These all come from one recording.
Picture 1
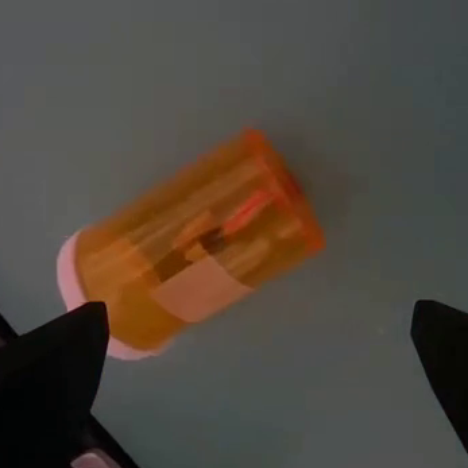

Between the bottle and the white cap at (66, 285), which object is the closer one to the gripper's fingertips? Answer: bottle
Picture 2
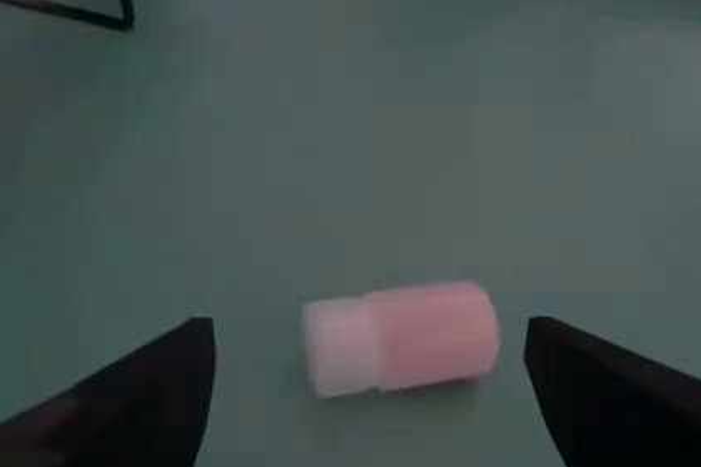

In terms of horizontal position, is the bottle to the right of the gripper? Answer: Yes
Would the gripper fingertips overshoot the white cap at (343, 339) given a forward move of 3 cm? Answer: No
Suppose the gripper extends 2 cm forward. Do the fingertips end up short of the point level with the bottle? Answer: Yes
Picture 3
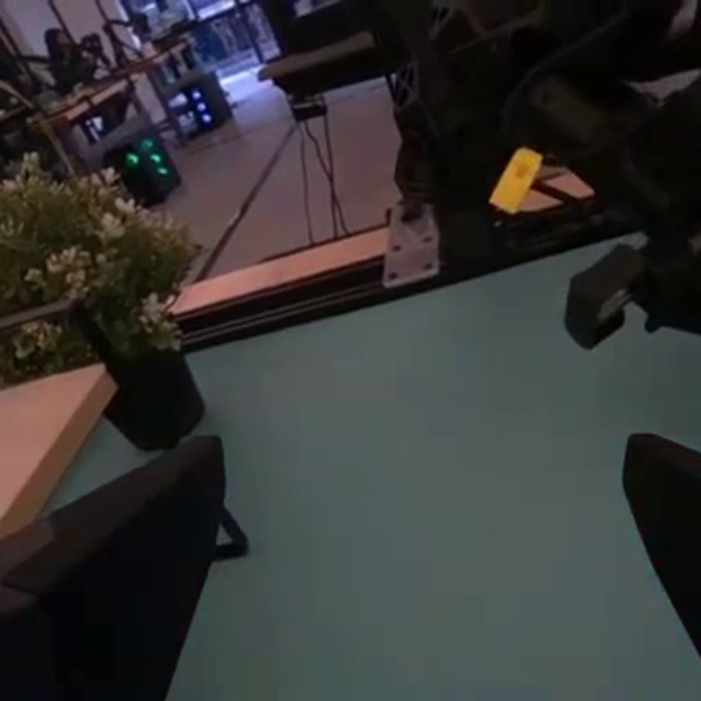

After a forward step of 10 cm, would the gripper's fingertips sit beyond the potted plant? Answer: No
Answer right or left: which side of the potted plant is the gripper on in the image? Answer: right
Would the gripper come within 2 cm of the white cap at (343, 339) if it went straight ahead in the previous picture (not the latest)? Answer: No
